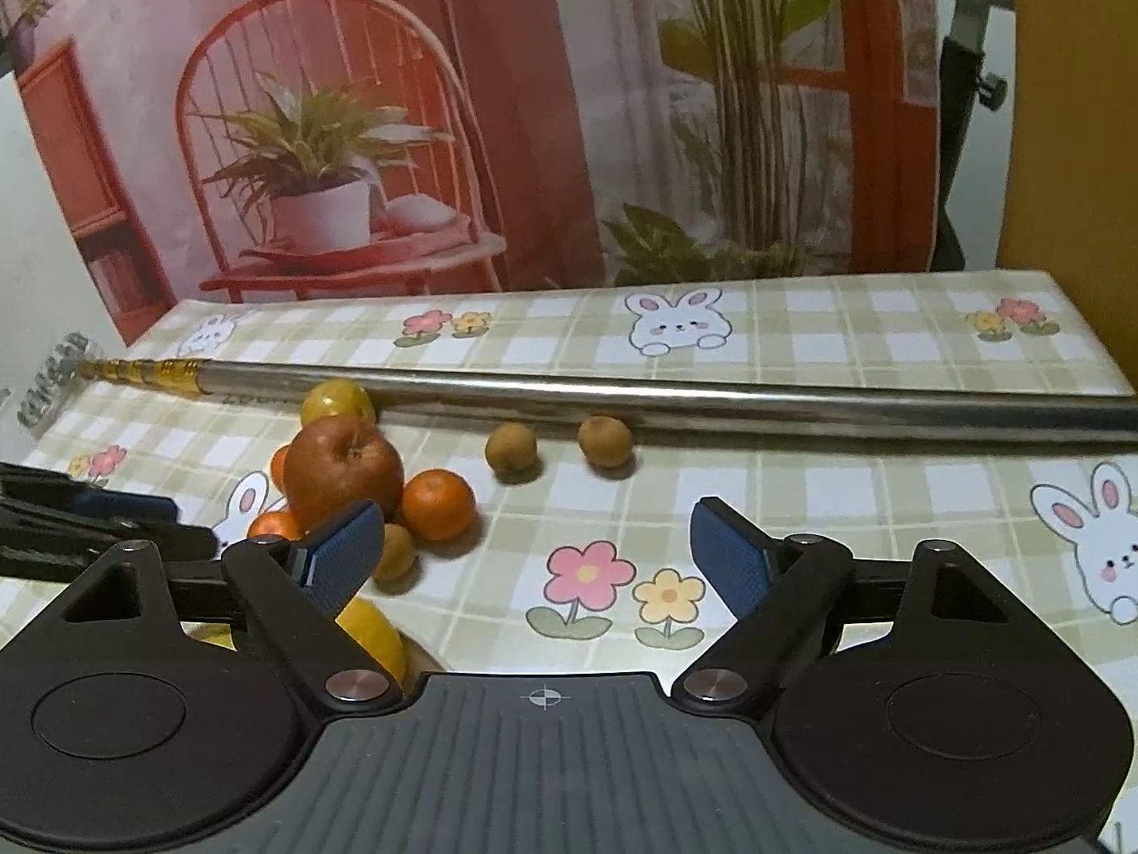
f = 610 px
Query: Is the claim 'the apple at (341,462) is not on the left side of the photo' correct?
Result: No.
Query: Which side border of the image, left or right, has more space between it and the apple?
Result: Right.
